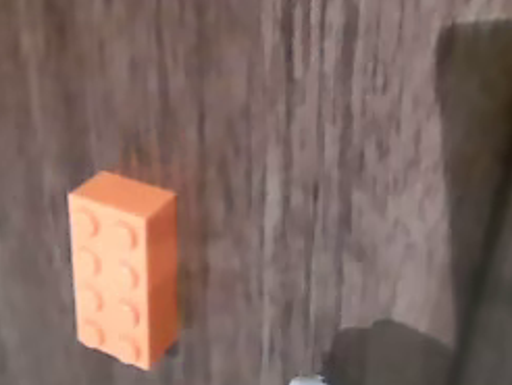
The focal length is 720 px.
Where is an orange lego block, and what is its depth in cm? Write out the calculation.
Pixel: (123, 219)
Edges: (122, 177), (125, 360)
Apparent size = √((125 - 122)² + (360 - 177)²) = 183 px
Actual size ≈ 3.4 cm
Depth = focal length · actual size / apparent size = 720 · 3.4 / 183 = 13.4 cm
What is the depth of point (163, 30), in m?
0.12
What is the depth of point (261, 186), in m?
0.12
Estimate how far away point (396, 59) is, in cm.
10.1
